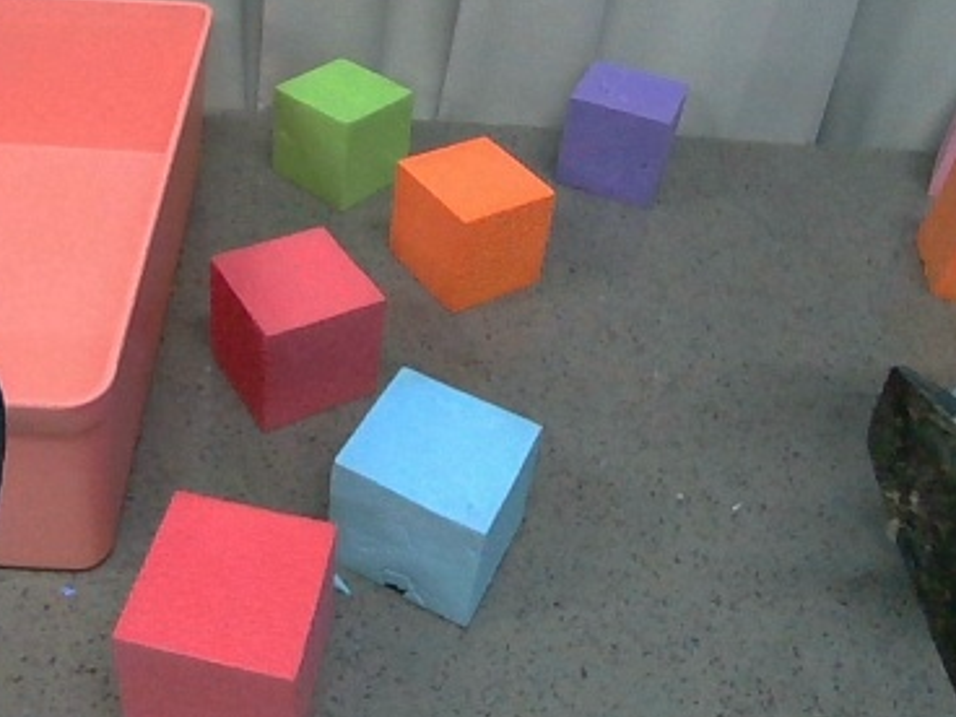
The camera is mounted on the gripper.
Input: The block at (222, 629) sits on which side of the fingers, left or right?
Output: Left.
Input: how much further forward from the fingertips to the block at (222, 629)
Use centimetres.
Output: Roughly 13.4 centimetres.
